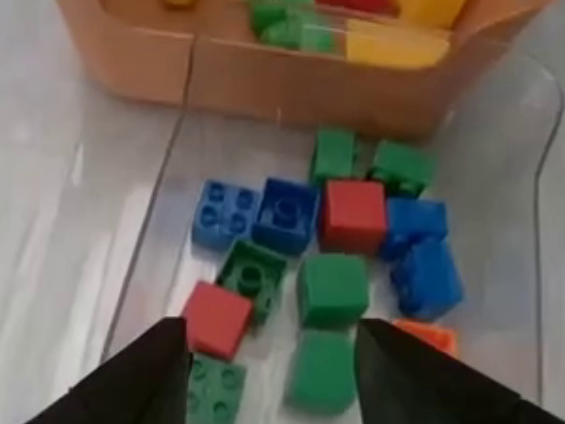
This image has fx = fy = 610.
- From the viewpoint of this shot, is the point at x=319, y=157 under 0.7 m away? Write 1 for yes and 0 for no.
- 1
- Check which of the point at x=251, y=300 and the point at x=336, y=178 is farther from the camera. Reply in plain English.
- That would be the point at x=336, y=178.
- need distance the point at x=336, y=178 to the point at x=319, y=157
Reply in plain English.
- Roughly 0.016 m in a straight line.
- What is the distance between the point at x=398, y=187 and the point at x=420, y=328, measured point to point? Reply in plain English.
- 0.084 m
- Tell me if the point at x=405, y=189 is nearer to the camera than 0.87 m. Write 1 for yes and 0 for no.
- 1
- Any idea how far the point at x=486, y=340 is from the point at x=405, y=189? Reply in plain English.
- Just about 0.093 m.
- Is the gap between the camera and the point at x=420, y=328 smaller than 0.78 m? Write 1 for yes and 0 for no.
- 1
